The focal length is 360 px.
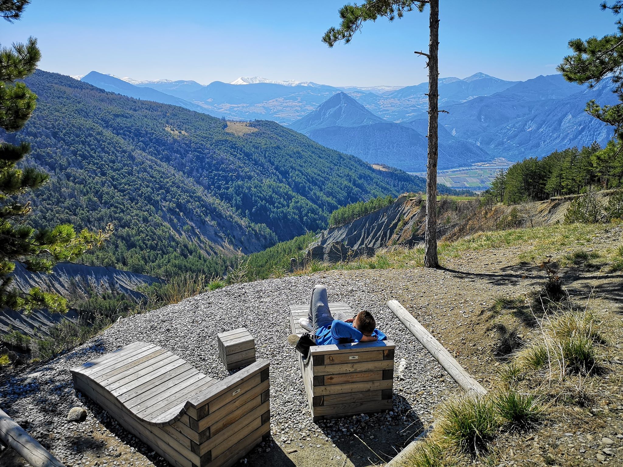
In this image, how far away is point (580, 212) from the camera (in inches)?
516

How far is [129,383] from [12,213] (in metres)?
4.53

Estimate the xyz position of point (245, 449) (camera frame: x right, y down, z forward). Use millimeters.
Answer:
(-724, 2373, 3930)

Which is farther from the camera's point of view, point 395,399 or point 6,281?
point 6,281

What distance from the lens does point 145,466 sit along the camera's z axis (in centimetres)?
379

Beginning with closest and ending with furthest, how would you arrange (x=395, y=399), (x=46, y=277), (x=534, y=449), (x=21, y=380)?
(x=534, y=449) → (x=395, y=399) → (x=21, y=380) → (x=46, y=277)

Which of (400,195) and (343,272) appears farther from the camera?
(400,195)

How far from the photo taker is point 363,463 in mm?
3811

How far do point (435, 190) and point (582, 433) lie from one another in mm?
7689

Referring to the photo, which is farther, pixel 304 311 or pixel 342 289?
pixel 342 289

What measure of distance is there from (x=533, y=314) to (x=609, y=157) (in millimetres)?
5697

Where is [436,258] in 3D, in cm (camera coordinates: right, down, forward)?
(354, 70, 1009)

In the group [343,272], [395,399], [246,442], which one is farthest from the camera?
[343,272]

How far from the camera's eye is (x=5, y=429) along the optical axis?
13.3 ft

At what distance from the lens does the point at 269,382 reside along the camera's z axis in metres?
4.62

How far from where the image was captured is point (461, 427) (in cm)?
316

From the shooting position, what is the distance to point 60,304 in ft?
25.0

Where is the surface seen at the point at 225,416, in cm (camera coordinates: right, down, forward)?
(-86, 183, 357)

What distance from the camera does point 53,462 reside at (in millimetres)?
3549

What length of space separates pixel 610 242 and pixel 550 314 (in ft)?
15.2

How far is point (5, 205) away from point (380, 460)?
25.8 ft

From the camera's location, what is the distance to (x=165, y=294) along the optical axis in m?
10.2

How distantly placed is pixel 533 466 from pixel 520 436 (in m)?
0.33
